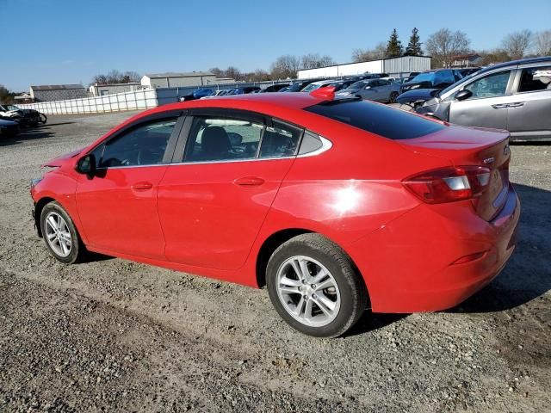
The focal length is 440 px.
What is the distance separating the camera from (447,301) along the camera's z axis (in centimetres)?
259

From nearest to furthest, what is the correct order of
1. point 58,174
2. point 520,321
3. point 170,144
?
point 520,321 < point 170,144 < point 58,174

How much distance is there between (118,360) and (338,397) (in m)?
1.48

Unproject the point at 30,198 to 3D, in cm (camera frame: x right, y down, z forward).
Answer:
(-434, -14, 780)

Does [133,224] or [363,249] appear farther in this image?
[133,224]

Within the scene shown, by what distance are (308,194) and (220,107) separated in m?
1.13

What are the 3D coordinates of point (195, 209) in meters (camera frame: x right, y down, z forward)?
(-0.60, 0.02, 3.27)

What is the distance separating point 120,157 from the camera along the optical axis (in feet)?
12.9

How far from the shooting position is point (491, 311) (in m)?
3.14

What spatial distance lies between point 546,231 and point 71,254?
15.8ft

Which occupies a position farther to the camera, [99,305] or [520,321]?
[99,305]

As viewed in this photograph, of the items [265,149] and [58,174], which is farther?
[58,174]

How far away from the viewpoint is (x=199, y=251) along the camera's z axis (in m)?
3.39

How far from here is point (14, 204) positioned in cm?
746

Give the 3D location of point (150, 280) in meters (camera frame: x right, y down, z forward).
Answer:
(-1.18, 0.70, 4.14)

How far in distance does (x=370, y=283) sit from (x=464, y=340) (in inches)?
30.6

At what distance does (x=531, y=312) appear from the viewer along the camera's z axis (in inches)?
121

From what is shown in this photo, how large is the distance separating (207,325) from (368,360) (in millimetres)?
1216

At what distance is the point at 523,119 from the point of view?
8133 mm

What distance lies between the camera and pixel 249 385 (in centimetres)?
259

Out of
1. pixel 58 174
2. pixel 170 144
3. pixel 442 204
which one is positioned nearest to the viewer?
pixel 442 204

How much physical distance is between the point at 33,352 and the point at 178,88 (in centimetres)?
4452

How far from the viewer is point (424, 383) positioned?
249 centimetres
